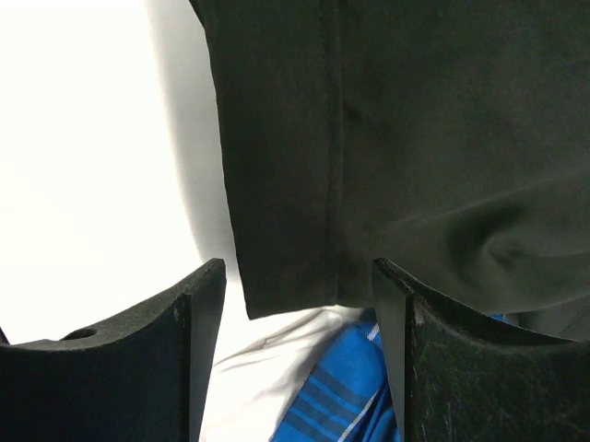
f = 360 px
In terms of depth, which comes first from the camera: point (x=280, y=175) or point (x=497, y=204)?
point (x=280, y=175)
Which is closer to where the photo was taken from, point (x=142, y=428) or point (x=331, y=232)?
point (x=142, y=428)
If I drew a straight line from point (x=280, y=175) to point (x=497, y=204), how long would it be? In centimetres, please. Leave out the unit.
10
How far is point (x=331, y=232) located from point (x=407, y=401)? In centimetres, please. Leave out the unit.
7
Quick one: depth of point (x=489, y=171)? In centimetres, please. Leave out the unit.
15
